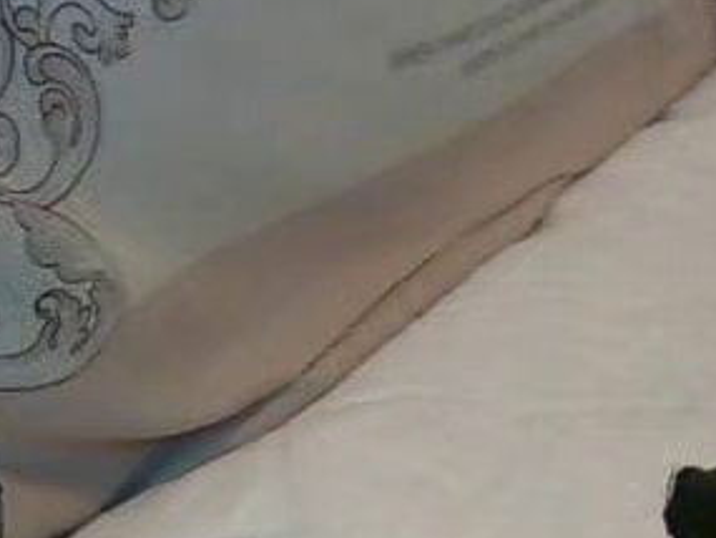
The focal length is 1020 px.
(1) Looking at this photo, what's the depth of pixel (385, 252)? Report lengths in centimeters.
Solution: about 58.7 centimeters
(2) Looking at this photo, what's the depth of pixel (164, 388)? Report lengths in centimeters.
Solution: about 43.7 centimeters
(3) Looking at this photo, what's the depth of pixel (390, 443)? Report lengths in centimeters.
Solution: about 47.0 centimeters
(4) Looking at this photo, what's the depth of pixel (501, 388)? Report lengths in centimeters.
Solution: about 51.7 centimeters
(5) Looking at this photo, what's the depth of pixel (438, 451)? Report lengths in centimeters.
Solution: about 46.7 centimeters
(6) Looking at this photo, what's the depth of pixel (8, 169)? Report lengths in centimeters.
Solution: about 36.2 centimeters
